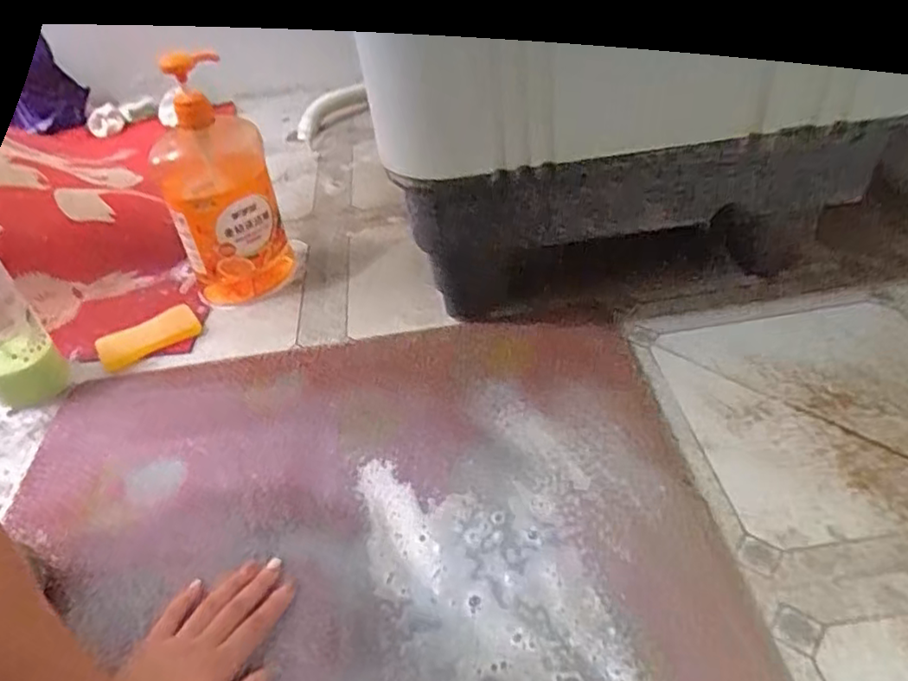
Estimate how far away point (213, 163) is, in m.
0.677
